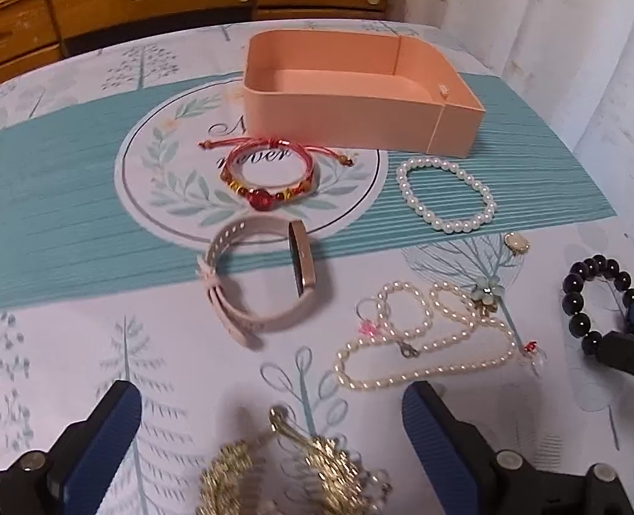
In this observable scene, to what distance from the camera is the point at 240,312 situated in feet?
0.555

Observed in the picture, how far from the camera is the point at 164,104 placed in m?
0.292

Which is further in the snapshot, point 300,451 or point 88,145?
point 88,145

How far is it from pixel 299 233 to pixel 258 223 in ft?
0.116

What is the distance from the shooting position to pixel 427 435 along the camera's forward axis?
9.2 cm

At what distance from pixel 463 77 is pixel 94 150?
396 mm

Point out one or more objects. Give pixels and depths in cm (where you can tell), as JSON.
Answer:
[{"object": "red cord bracelet", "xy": [271, 176]}, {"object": "pink-strapped watch", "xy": [259, 285], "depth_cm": 19.8}, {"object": "wooden dresser", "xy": [174, 0], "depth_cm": 68.8}, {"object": "white pearl bracelet", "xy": [446, 194]}, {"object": "teal band", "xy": [41, 200]}, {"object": "black bead bracelet", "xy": [591, 303]}]

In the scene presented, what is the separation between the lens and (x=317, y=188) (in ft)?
0.800

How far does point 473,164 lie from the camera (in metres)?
0.282

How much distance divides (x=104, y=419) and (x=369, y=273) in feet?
0.521

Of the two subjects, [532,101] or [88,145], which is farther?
[532,101]

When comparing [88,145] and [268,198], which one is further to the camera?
[88,145]

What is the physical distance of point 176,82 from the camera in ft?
1.035

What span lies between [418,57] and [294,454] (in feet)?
1.154

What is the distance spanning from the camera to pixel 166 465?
0.457ft

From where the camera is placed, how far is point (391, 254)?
21.9cm

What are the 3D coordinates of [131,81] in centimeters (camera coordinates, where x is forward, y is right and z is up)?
(31.6, -18.3, 18.4)

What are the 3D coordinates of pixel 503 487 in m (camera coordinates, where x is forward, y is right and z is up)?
(0.063, 0.043, -0.049)
